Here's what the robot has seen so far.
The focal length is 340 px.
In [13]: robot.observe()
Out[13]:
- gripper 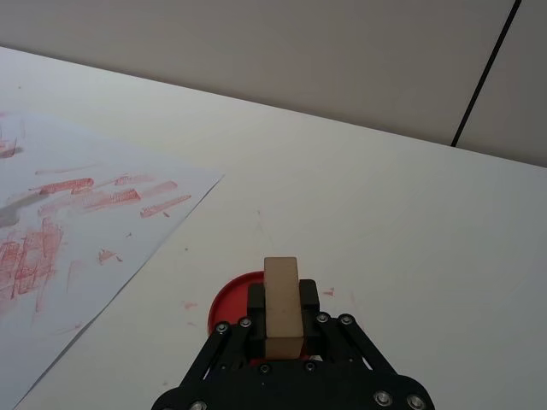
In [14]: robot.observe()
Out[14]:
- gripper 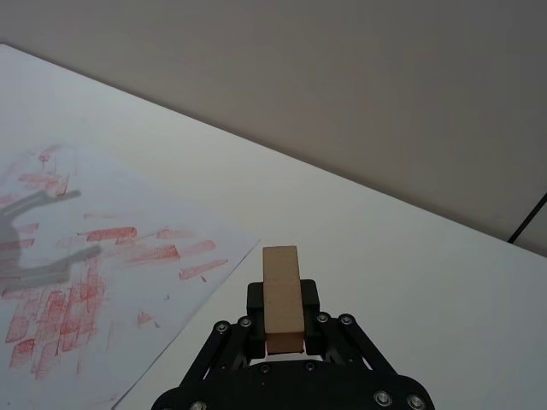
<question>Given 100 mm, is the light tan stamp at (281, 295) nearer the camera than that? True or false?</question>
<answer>false</answer>
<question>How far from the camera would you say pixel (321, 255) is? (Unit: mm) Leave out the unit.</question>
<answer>315</answer>
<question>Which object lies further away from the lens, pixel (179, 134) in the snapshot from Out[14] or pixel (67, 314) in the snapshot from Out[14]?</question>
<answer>pixel (179, 134) in the snapshot from Out[14]</answer>
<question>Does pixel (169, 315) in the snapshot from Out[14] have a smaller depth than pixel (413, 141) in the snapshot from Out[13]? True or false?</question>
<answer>true</answer>
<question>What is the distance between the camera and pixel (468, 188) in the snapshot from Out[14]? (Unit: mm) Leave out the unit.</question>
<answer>345</answer>
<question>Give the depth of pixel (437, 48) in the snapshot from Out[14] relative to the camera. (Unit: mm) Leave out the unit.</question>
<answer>294</answer>
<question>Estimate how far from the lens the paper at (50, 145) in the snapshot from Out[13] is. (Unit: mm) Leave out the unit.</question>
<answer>332</answer>
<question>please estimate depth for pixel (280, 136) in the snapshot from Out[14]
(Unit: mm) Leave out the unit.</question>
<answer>422</answer>
